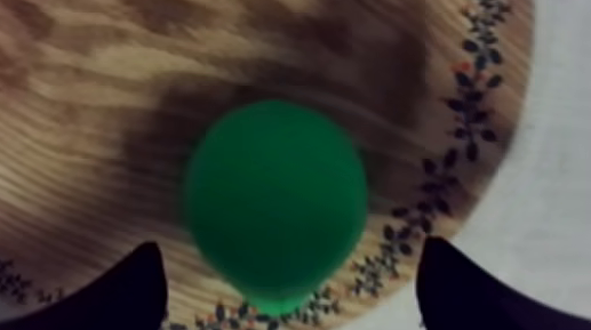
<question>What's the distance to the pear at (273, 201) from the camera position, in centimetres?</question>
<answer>12.6 centimetres</answer>
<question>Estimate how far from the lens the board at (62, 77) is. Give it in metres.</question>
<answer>0.156 metres</answer>
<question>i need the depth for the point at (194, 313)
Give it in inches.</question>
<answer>7.5 inches</answer>
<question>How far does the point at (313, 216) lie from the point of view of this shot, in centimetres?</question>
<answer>12.8 centimetres</answer>
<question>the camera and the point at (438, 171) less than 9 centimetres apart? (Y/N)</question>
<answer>N</answer>
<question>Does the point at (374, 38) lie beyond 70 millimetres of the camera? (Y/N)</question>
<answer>Y</answer>
